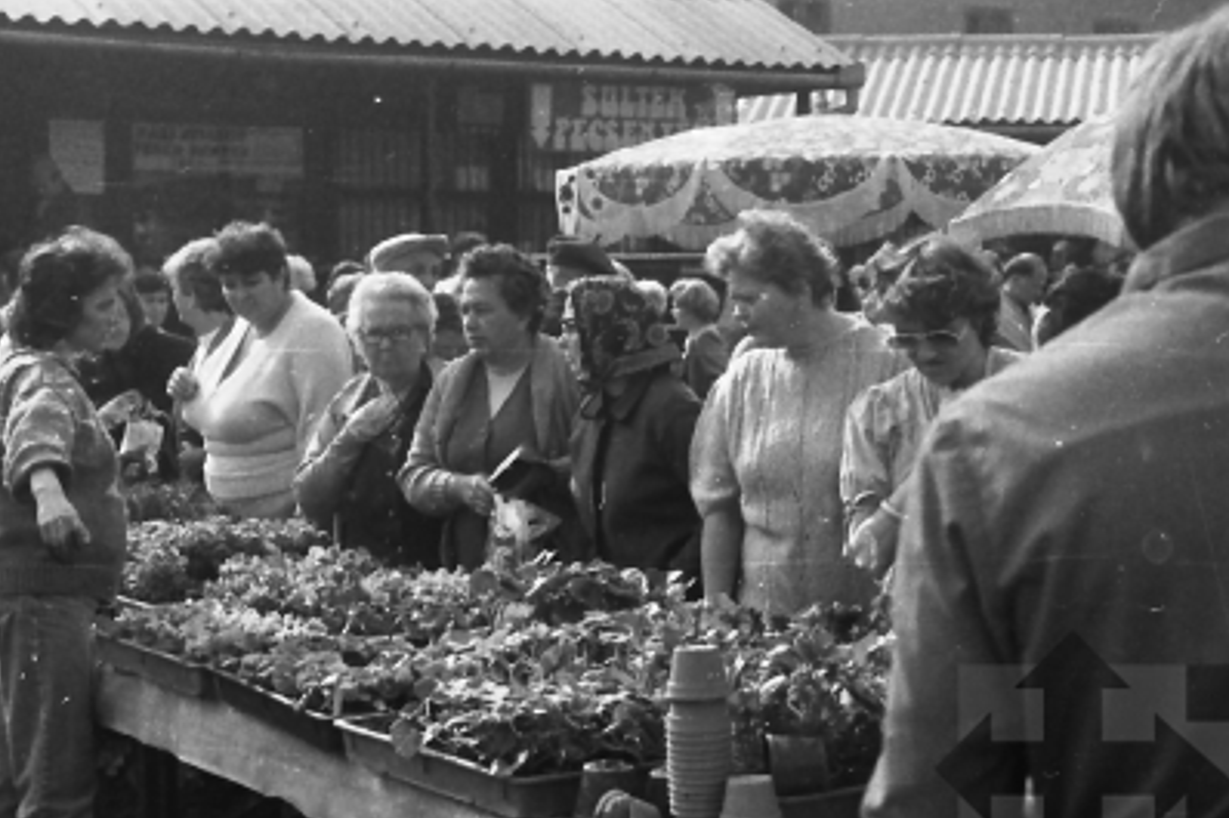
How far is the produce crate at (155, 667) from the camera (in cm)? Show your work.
Opposite edges: (96, 646), (213, 688)
Actual size ≈ 28.6 cm
Size in pixels = √((213 − 96)² + (688 − 646)²) = 124 px
Focal length ≈ 2320 px
Depth = focal length × actual size / size in pixels = 2320 × 28.6 / 124 = 535.1 cm
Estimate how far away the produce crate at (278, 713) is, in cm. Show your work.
Opposite edges: (213, 682), (343, 741)
Actual size ≈ 29.6 cm
Size in pixels = √((343 − 213)² + (741 − 682)²) = 143 px
Depth = focal length × actual size / size in pixels = 2320 × 29.6 / 143 = 480.2 cm
